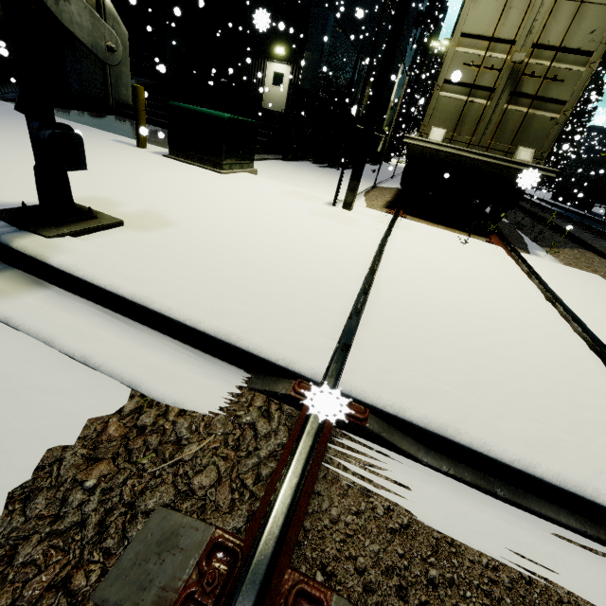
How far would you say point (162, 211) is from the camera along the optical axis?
137 inches

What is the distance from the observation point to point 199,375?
70.4 inches

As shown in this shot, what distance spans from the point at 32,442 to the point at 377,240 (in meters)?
4.01

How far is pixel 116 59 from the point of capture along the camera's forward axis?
230cm

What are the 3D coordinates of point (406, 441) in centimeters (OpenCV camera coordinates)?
(55, 74, 162)

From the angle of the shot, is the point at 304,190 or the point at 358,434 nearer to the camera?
the point at 358,434

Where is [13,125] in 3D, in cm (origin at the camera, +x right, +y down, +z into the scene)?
(-576, -353, 603)

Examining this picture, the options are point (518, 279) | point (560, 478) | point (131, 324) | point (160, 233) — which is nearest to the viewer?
point (560, 478)

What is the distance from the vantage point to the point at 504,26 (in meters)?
5.41

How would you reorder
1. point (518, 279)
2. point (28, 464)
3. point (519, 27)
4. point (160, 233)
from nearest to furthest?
point (28, 464) → point (160, 233) → point (518, 279) → point (519, 27)

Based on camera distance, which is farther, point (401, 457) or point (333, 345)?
point (333, 345)

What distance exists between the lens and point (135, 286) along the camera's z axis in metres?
2.04

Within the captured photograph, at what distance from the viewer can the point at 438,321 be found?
260 centimetres

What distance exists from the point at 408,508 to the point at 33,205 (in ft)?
12.1

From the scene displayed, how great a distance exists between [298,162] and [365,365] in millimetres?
12286

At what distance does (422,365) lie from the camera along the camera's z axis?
6.59 ft

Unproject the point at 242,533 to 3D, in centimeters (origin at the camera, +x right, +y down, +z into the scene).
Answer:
(-23, 88, 116)

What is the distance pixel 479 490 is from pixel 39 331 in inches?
103

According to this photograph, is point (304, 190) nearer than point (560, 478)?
No

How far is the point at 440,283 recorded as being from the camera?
341 centimetres

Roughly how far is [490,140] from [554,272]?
10.0 feet

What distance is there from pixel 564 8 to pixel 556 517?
767cm

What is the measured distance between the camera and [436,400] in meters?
1.70
